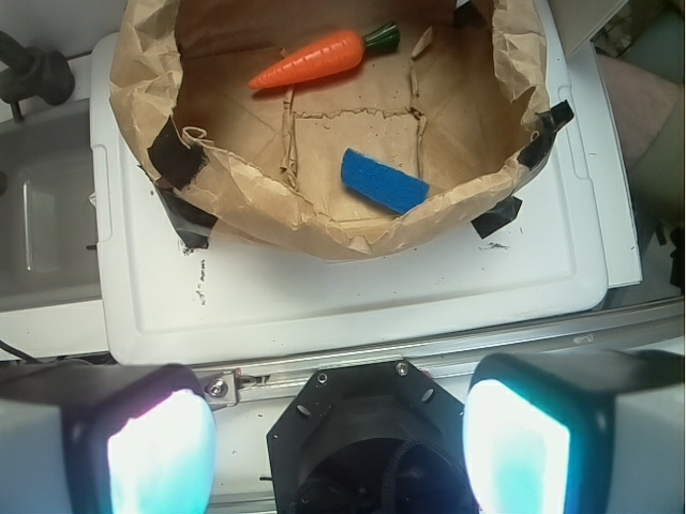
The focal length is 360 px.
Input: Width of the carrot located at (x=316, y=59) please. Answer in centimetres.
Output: 3.0 centimetres
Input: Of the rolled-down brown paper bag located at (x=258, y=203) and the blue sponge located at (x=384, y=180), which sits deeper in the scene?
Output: the blue sponge
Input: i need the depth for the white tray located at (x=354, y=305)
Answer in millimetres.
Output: 282 millimetres
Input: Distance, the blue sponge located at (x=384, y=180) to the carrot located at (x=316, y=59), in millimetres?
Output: 112 millimetres
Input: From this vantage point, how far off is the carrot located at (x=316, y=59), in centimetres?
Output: 27.5 centimetres
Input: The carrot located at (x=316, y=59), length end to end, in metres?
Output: 0.129 metres
